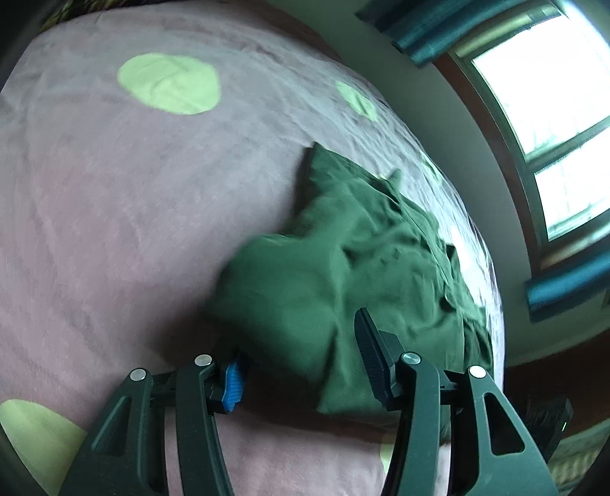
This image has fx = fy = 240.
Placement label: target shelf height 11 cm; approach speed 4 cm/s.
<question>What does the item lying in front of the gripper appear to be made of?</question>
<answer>It appears to be made of fabric.</answer>
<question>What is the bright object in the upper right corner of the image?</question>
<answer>A window</answer>
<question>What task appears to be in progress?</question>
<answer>Handling or folding clothing</answer>
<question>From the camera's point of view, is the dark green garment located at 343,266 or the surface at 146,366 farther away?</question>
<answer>The dark green garment located at 343,266</answer>
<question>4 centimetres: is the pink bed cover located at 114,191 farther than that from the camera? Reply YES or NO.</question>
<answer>YES</answer>
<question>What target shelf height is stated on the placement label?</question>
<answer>11 cm</answer>
